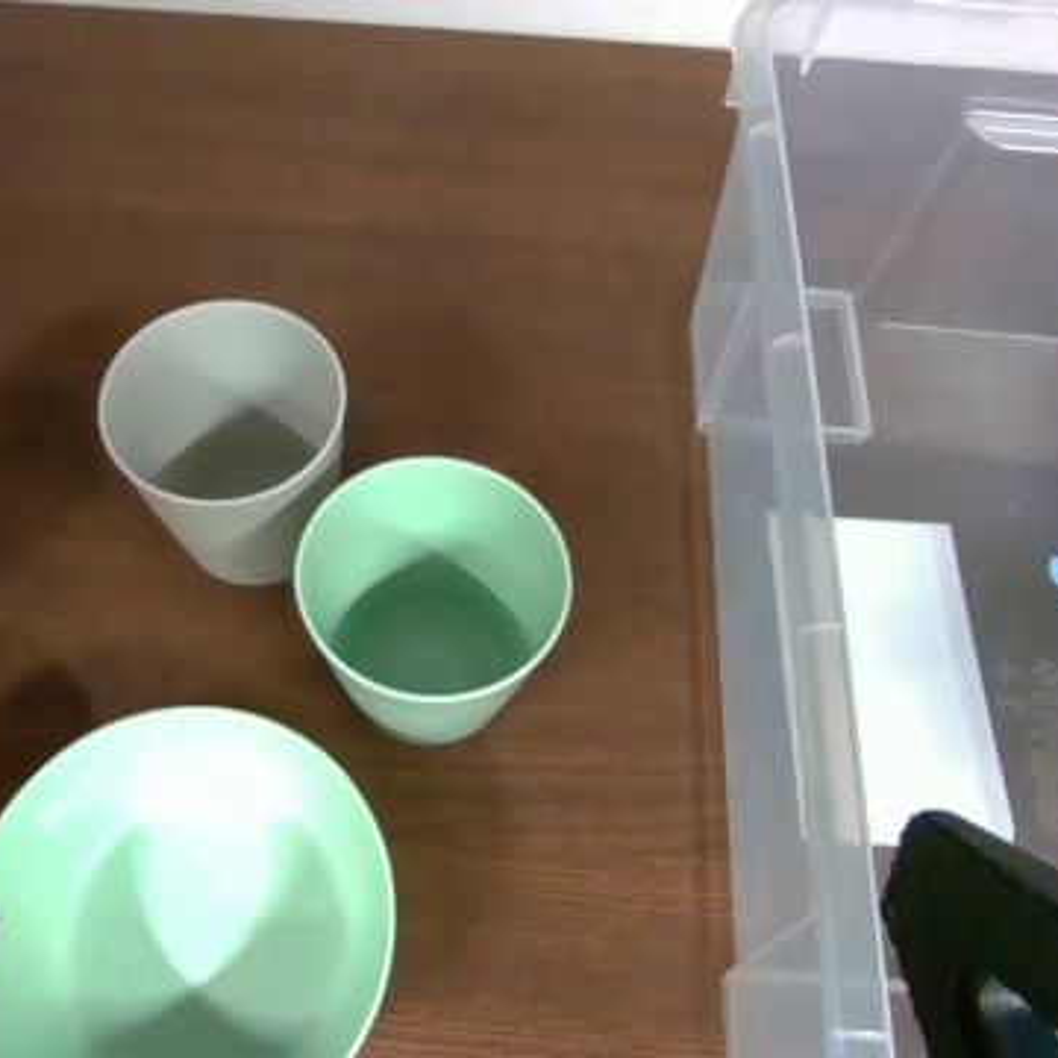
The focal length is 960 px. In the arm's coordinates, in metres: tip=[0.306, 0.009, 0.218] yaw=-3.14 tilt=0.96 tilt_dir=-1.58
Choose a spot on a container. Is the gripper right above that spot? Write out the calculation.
Container: pixel (1041, 307)
Where the gripper would land: (425, 998)
Gap right in the picture ≈ 0.260 m
Gap up in the picture ≈ 0.268 m
Picture right, in the arm's axes = (cos(yaw), sin(yaw)) = (cos(-3.14), sin(-3.14)) = (-1.000, -0.002)
Picture up, in the arm's axes = (-sin(yaw), cos(yaw)) = (0.002, -1.000)
Move = gap right × picture right + gap up × picture up = 0.260 × (-1.000, -0.002) + 0.268 × (0.002, -1.000) = (-0.259, -0.269) m
New position = tip + move = (0.306, 0.009) + (-0.259, -0.269) = (0.047, -0.260) m
Length of the move = √((-0.259)² + (-0.269)²) = 0.373 m
Lined up (within 0.02 m)? 0.373 ≥ 0.02, so no
